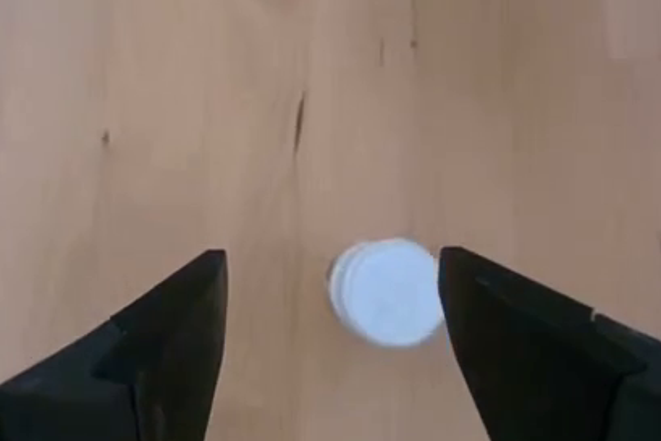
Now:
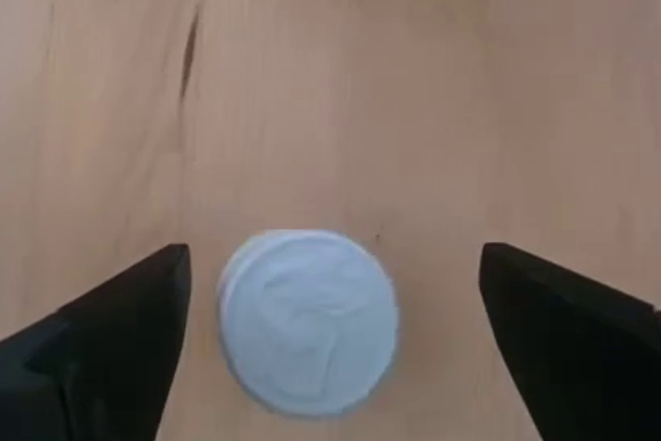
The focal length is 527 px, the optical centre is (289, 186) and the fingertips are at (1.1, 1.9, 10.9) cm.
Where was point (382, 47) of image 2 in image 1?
[434, 112]
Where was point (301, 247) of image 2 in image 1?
[391, 247]
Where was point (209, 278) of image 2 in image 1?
[321, 272]
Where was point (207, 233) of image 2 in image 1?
[317, 241]
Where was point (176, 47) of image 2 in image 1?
[290, 118]
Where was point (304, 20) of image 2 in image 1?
[378, 94]
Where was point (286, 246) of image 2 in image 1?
[376, 248]
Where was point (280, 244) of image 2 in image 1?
[372, 247]
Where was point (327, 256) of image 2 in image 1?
[405, 252]
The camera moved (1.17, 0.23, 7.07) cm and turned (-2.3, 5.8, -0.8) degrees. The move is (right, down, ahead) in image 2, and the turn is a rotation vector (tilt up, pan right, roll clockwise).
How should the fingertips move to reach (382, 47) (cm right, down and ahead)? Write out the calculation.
Same point in image 1: (434, 112)
Lens distortion: small
Corrected for the turn = (434, 112) rotated by (2.3, -5.8, 0.8) degrees = (380, 94)
Shift in y = 94 − 47 = 47 px
Pixels from centre = 94 − 186 = -92 px
Depth = (focal length × move down − pixels from centre × move ahead) / shift = (527 × 0.23 − (-92) × 7.07) / 47 = (121.21 − (-650.44)) / 47 = 771.65 / 47 = 16.4 cm
Right of the camera = (x − centre x) × depth / focal length = (382 − 289) × 16.4 / 527 = 2.9 cm
Down from the camera = (y − centre y) × depth / focal length = (47 − 186) × 16.4 / 527 = -4.3 cm
Offset = (right, down, depth) − fingertips = (2.9, -4.3, 16.4) − (1.1, 1.9, 10.9) = (1.8, -6.2, 5.5) cm
Between the fingers? no
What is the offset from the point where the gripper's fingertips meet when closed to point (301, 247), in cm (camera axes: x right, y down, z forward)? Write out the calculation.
Same point in image 1: (391, 247)
Lens distortion: small
Corrected for the turn = (391, 247) rotated by (2.3, -5.8, 0.8) degrees = (336, 226)
Shift in x = 336 − 301 = 35 px
Pixels from centre = 336 − 289 = 47 px
Depth = (focal length × move right − pixels from centre × move ahead) / shift = (527 × 1.17 − 47 × 7.07) / 35 = (616.59 − 332.29) / 35 = 284.3 / 35 = 8.1 cm
Right of the camera = (x − centre x) × depth / focal length = (301 − 289) × 8.1 / 527 = 0.2 cm
Down from the camera = (y − centre y) × depth / focal length = (247 − 186) × 8.1 / 527 = 0.9 cm
Offset = (right, down, depth) − fingertips = (0.2, 0.9, 8.1) − (1.1, 1.9, 10.9) = (-0.9, -1.0, -2.8) cm
Between the fingers? no
